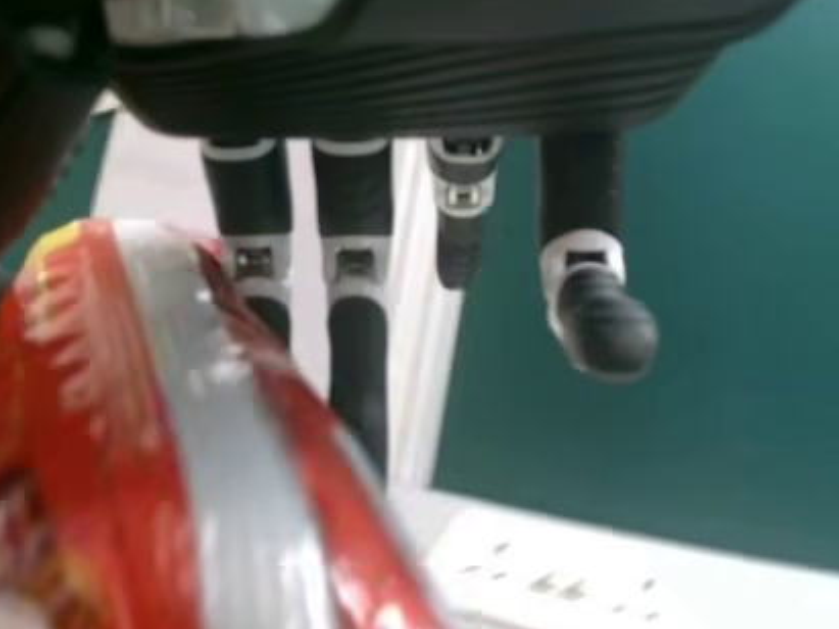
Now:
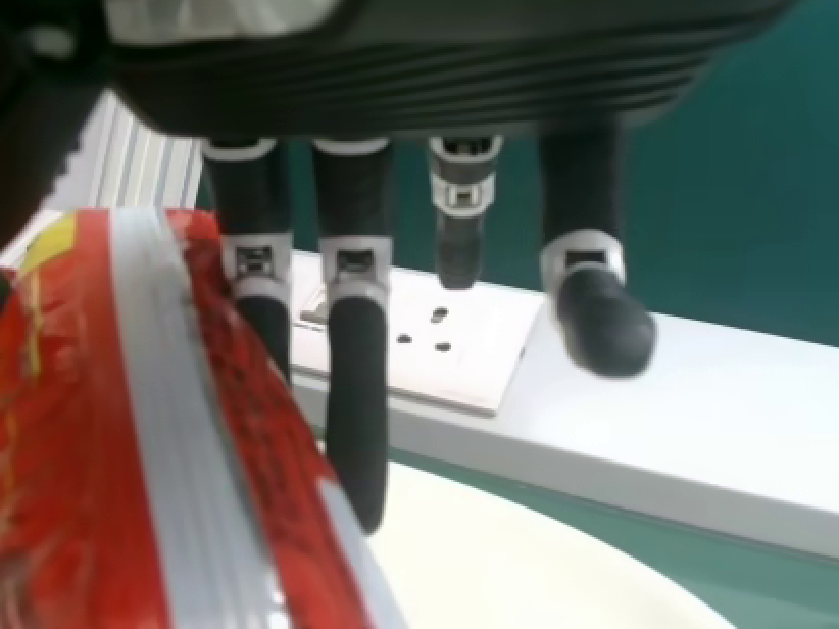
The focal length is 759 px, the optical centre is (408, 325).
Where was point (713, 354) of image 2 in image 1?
out of view
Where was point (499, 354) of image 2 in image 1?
[707, 613]
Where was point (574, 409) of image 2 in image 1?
out of view
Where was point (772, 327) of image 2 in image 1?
out of view
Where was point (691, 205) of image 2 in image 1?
out of view
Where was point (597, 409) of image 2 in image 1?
out of view
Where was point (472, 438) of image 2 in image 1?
out of view
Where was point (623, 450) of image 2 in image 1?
out of view
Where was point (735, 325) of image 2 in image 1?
out of view
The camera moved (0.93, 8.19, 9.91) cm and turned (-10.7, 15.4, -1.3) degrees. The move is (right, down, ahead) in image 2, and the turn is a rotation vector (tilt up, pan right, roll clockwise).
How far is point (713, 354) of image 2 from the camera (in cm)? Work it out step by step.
Same point in image 1: out of view, so can't triangulate
Estimated depth ≈ 39.9 cm
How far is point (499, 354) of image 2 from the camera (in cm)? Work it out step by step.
Same point in image 1: (707, 613)
Lens distortion: too large to triangulate
Estimated depth ≈ 40.9 cm
